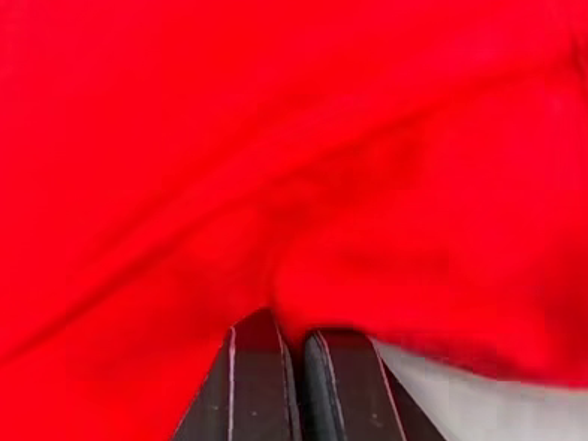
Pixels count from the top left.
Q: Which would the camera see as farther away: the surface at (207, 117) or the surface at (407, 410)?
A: That would be the surface at (207, 117).
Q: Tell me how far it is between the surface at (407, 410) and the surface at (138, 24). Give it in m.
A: 0.094 m or so.
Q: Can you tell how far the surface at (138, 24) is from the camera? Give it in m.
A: It's about 0.122 m away.
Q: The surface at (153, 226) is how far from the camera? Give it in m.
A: 0.108 m or so.
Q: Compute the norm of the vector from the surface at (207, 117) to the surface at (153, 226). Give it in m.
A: The distance is about 0.022 m.
